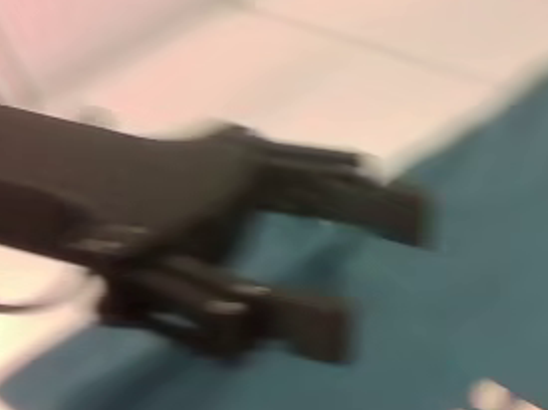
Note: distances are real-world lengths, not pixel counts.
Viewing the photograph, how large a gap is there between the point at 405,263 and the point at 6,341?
0.225m

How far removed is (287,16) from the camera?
91.0 cm

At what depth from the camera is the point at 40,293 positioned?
703mm

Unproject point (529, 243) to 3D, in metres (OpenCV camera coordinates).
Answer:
(0.124, 0.019, 0.579)

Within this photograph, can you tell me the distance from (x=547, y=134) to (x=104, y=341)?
261mm

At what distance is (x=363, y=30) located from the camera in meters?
0.846

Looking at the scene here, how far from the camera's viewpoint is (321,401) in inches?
21.24

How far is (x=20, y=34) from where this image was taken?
3.010 ft

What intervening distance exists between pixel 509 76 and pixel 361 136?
0.097 meters

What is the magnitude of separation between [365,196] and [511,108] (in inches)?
11.50

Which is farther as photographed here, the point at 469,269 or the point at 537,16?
the point at 537,16

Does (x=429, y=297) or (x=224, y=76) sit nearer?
(x=429, y=297)

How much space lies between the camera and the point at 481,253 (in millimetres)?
587

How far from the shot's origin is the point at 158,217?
0.388m

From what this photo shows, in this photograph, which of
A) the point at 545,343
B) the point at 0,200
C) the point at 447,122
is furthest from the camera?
the point at 447,122

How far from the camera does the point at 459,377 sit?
0.520m

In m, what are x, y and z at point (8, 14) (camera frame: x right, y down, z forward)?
(-0.191, -0.139, 0.908)

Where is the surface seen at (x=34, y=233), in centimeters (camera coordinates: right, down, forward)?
(-7.6, 0.9, 40.0)

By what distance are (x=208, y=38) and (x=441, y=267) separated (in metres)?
0.393

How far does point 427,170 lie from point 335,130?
0.094m

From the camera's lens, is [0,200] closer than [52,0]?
Yes

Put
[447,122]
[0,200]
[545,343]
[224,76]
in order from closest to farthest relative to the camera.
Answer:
[0,200] → [545,343] → [447,122] → [224,76]

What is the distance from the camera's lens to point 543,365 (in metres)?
0.505
